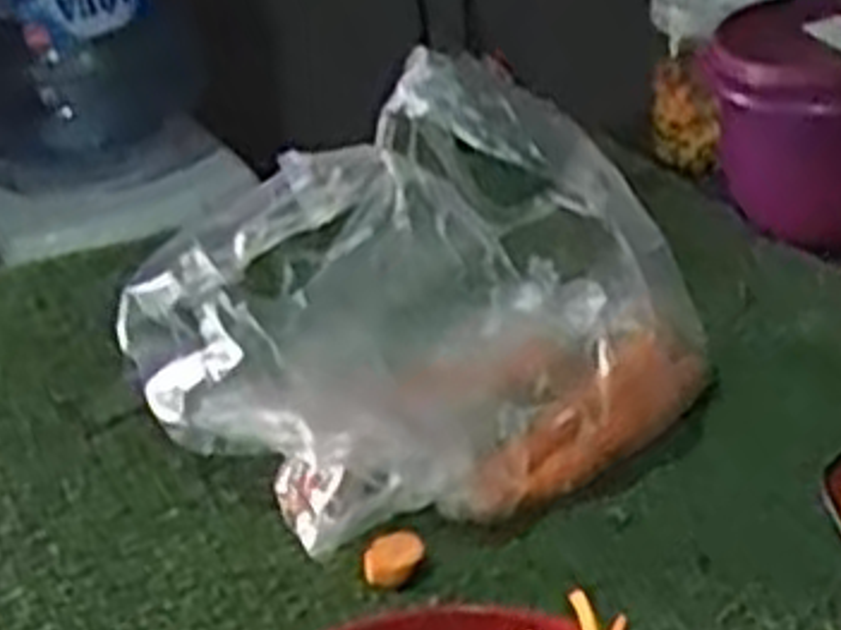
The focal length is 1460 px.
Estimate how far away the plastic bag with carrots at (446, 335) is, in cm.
65.4
